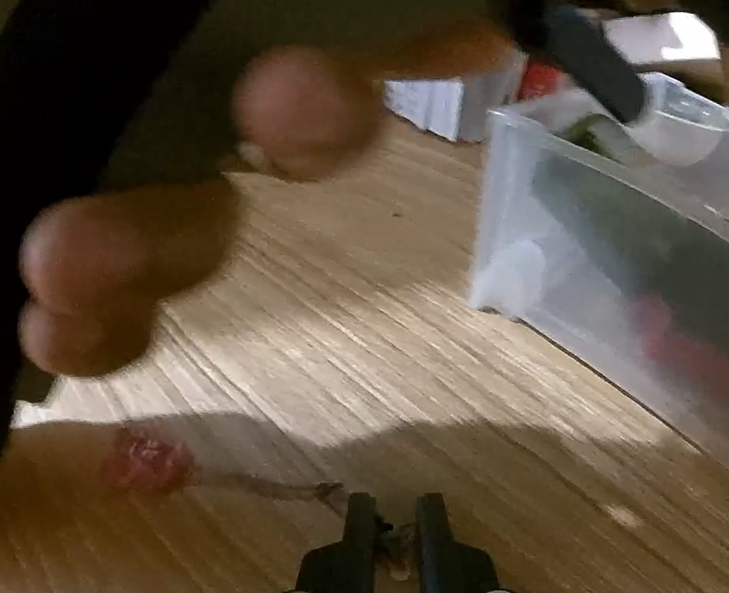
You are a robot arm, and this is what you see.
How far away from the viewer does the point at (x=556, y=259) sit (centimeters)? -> 14.5 centimeters
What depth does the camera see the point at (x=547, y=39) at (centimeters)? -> 11.5 centimeters
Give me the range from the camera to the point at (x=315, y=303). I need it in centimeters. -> 18.9 centimeters
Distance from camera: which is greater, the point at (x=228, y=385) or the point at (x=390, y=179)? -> the point at (x=390, y=179)
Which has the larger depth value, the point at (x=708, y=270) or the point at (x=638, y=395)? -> the point at (x=638, y=395)
